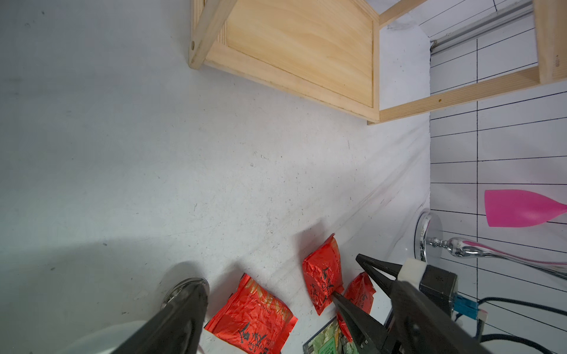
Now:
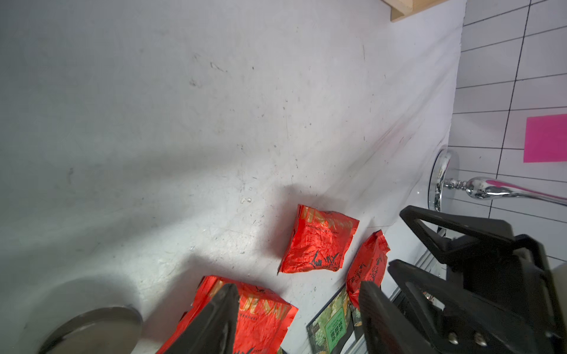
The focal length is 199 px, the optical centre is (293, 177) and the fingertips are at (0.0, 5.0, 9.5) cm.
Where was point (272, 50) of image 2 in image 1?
[292, 147]
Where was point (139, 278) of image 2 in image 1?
[210, 268]
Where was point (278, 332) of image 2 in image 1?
[283, 333]
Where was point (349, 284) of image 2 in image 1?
[339, 314]
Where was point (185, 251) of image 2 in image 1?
[233, 258]
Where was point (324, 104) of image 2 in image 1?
[321, 175]
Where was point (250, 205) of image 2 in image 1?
[272, 235]
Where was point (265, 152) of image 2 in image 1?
[283, 202]
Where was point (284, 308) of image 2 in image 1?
[288, 313]
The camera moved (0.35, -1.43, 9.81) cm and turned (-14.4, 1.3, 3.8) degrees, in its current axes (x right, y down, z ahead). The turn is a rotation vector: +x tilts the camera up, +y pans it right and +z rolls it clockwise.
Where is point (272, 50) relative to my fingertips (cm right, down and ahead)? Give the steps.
Match in image 1: (292, 147)
Lens distortion: small, but non-square pixels can throw off triangulation
Depth ≈ 14.2 cm
Right of the camera ≈ -1.5 cm
Down from the camera ≈ -8.5 cm
Offset = (right, down, depth) − fingertips = (-1.5, -8.5, 14.2) − (0.0, 5.0, 9.5) = (-1.5, -13.5, 4.7) cm
Would closing now pinch that exact spot? no
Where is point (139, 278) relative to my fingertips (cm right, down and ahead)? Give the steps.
Match in image 1: (210, 268)
Lens distortion: small
Corrected for the turn = (210, 268) rotated by (14.4, -1.3, -3.8) degrees = (216, 218)
Shift in x = 216 − 139 = 77 px
Pixels from centre = 216 − 293 = -77 px
Depth = (focal length × move right − pixels from centre × move ahead) / shift = (199 × 0.35 − (-77) × 9.81) / 77 = (69.65 − (-755.37)) / 77 = 825.02 / 77 = 10.7 cm
Right of the camera ≈ -8.3 cm
Down from the camera ≈ 5.1 cm
Offset = (right, down, depth) − fingertips = (-8.3, 5.1, 10.7) − (0.0, 5.0, 9.5) = (-8.3, 0.1, 1.2) cm
Would closing now pinch that exact spot? no
